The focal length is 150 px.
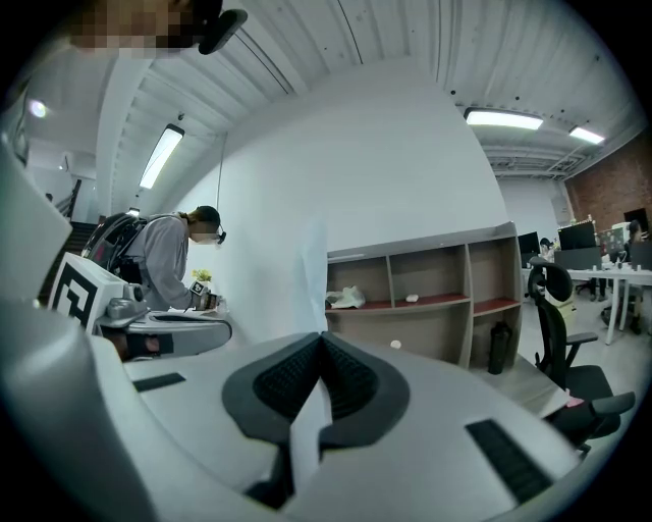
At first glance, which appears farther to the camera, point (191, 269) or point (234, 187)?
point (191, 269)

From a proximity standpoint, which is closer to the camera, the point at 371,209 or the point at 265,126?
the point at 371,209

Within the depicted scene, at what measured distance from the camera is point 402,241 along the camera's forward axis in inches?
24.63

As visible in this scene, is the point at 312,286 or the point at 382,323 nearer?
the point at 312,286

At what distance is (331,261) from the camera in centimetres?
63.4

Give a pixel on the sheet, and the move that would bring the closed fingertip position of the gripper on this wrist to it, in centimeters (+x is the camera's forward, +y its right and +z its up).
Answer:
(312, 274), offset (2.3, -0.6, 3.9)

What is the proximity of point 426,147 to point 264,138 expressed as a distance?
3.658 feet

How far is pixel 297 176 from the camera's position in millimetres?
844

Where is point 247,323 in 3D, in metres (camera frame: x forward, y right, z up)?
(0.996, -0.585, -0.479)

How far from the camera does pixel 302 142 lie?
84.0cm

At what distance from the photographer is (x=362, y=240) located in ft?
2.325

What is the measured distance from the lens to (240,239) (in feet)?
3.331

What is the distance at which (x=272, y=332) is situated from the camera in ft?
2.987

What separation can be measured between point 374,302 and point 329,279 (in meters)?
0.243

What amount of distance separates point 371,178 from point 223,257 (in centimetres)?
118.0

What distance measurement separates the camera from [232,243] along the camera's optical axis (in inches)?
41.33

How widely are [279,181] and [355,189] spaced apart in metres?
0.492

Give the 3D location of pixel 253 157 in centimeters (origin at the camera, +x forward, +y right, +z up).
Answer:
(100.0, -57.5, 77.6)
